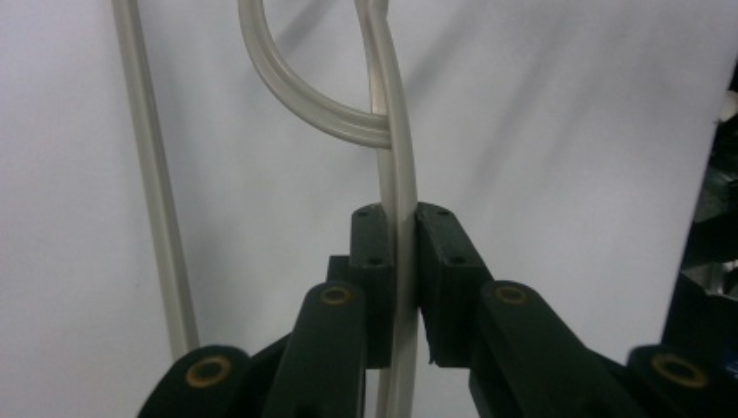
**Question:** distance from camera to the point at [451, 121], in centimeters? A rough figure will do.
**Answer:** 19 cm

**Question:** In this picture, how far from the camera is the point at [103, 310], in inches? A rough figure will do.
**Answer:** 5 in

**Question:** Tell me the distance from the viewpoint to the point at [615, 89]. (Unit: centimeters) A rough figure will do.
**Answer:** 23 cm

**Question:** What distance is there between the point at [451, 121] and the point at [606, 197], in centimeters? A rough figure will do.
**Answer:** 10 cm

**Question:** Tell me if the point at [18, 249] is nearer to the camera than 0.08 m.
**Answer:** no

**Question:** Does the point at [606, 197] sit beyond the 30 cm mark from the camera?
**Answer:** no

